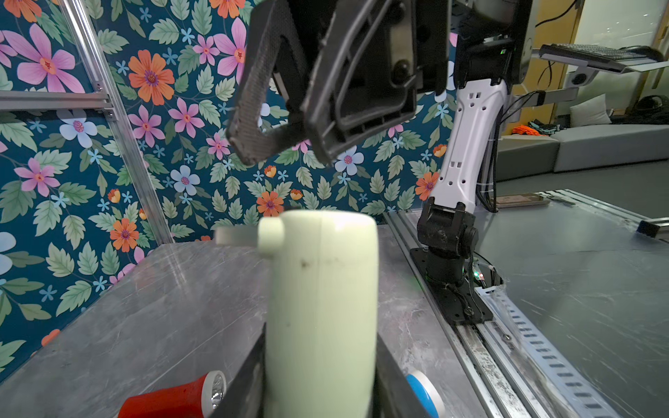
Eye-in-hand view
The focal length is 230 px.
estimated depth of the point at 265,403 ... 7.2 centimetres
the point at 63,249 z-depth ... 49.8 centimetres
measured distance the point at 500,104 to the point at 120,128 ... 86.0 centimetres
